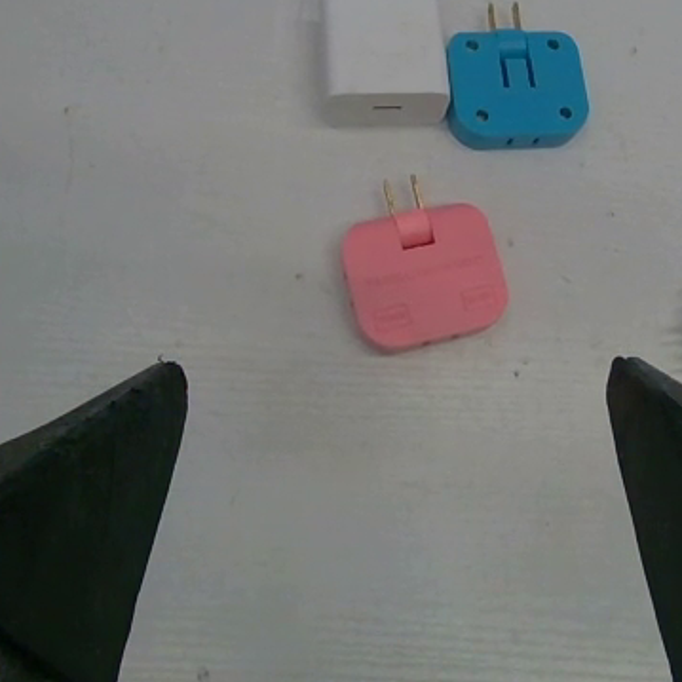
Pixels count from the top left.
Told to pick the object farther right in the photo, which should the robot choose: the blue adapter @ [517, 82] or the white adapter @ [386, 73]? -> The blue adapter.
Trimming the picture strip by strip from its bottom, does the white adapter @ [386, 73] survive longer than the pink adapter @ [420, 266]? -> Yes.
